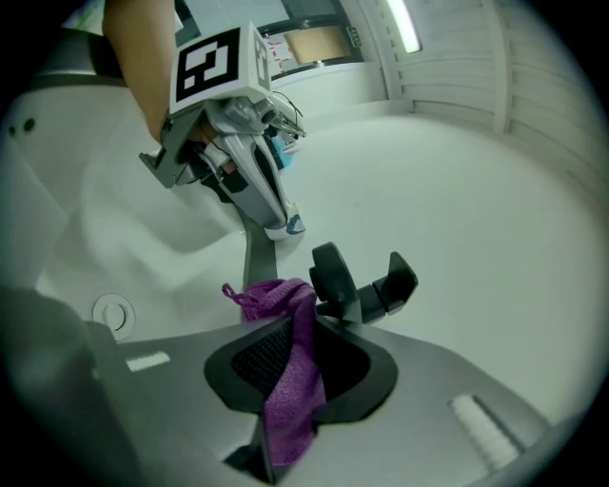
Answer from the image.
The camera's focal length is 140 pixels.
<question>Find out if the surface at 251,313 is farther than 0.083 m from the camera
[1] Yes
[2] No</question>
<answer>[1] Yes</answer>
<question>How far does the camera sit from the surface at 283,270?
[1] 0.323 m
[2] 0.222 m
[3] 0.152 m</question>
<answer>[1] 0.323 m</answer>
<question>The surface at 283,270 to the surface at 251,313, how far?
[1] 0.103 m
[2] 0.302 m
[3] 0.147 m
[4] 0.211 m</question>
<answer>[4] 0.211 m</answer>
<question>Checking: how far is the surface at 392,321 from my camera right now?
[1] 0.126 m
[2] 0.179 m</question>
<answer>[2] 0.179 m</answer>
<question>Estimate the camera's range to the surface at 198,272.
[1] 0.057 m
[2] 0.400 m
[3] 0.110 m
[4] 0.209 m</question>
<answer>[4] 0.209 m</answer>
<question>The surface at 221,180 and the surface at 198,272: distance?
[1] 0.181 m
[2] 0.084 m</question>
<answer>[1] 0.181 m</answer>
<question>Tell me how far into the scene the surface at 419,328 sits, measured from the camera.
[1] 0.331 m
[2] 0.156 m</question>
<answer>[2] 0.156 m</answer>
